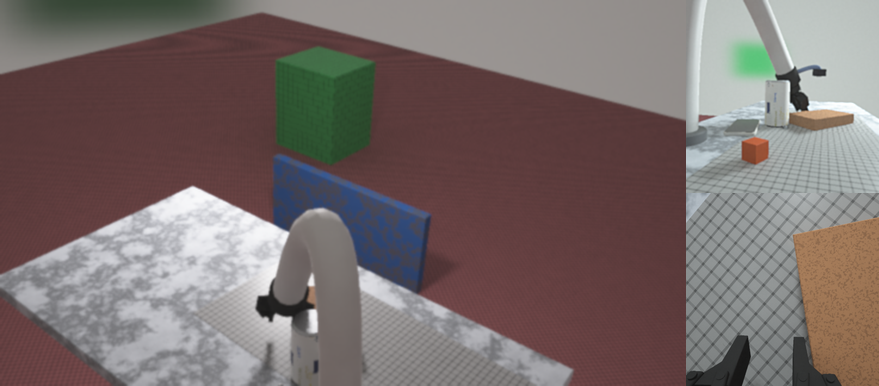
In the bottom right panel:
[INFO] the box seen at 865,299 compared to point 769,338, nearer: the box seen at 865,299
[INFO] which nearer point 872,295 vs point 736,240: point 872,295
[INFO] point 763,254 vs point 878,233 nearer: point 878,233
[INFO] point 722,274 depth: 0.154 m
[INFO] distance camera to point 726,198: 0.159 m
